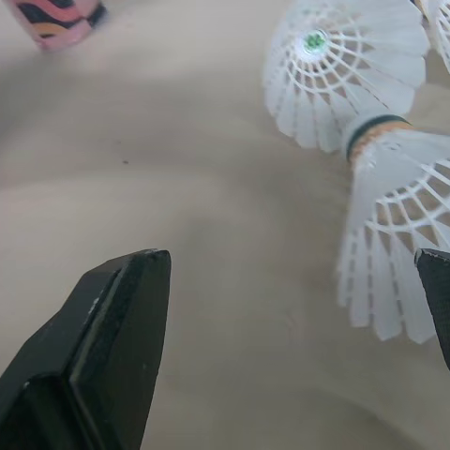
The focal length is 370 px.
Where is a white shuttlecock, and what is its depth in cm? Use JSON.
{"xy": [344, 56], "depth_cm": 15.7}
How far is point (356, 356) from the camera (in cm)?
10.7
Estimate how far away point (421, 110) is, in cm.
16.1
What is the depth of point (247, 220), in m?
0.149
